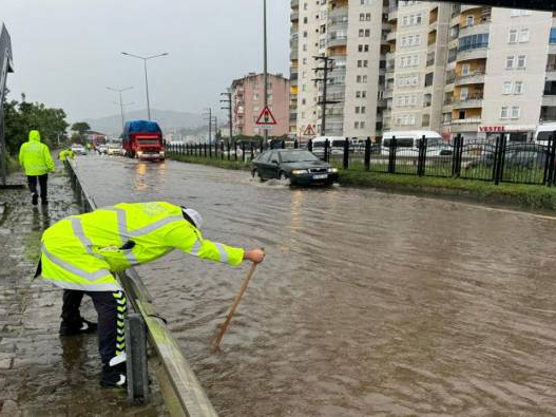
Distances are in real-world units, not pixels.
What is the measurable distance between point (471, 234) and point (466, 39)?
4841 centimetres

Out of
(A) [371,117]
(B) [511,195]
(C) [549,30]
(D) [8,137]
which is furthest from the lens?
(A) [371,117]

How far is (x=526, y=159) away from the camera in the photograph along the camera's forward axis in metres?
12.8

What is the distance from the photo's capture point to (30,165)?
32.7 ft

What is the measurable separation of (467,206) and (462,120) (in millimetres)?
43579

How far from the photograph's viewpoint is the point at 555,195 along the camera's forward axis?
11.0 m

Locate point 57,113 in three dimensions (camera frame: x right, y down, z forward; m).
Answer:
(-36.69, -15.80, 75.99)

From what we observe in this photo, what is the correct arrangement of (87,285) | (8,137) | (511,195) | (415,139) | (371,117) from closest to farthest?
1. (87,285)
2. (511,195)
3. (415,139)
4. (8,137)
5. (371,117)

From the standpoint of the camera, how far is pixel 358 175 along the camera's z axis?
1682cm

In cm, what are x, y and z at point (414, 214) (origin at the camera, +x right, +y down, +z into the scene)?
(293, 14, 1022)

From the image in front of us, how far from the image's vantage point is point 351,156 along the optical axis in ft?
60.5

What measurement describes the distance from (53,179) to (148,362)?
17632 mm

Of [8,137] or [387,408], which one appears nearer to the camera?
[387,408]

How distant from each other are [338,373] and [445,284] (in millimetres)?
2476

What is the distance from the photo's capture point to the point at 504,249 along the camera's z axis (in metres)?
7.08

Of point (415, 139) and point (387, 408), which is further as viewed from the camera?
point (415, 139)

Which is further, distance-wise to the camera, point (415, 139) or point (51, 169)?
point (415, 139)

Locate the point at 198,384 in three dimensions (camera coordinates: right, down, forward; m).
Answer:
(-0.36, 0.79, 2.09)

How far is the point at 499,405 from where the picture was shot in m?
3.13

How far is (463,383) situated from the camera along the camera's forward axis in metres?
3.39

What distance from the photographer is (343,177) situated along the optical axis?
1726 cm

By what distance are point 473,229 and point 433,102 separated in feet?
168

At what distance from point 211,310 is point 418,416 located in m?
2.31
